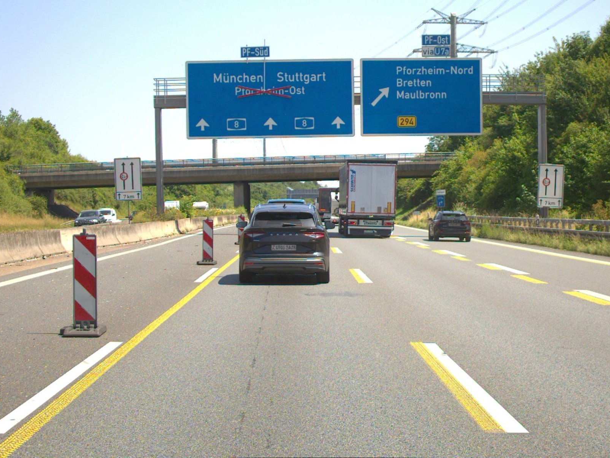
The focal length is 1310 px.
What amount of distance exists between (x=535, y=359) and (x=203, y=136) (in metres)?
60.1

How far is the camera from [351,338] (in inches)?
605

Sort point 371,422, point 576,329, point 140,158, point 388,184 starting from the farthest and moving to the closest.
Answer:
point 388,184 > point 140,158 > point 576,329 > point 371,422

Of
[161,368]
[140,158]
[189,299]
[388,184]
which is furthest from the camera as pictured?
[388,184]

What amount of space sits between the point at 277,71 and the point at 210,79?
3.72 meters

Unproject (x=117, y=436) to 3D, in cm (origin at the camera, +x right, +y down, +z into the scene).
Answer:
(-125, 137, 872)

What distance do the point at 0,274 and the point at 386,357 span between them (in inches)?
638

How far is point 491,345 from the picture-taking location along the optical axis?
14829mm

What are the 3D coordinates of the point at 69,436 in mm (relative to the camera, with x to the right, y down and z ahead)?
(-1565, 1370, 8710)

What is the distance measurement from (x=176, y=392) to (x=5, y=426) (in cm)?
201

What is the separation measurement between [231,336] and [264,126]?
188ft

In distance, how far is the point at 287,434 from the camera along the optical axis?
8.76 metres

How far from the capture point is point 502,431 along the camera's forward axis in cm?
894

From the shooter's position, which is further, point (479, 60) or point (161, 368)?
point (479, 60)

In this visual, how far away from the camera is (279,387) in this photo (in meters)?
11.0

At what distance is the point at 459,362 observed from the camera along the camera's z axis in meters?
13.0

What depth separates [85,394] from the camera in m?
10.6

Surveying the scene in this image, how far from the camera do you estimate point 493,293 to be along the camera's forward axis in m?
23.6

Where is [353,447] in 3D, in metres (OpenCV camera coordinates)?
(0.31, 1.38, 8.33)

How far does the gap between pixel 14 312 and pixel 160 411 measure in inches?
375

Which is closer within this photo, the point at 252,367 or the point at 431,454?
the point at 431,454

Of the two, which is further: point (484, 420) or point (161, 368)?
point (161, 368)

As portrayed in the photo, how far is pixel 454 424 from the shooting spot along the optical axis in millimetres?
9061
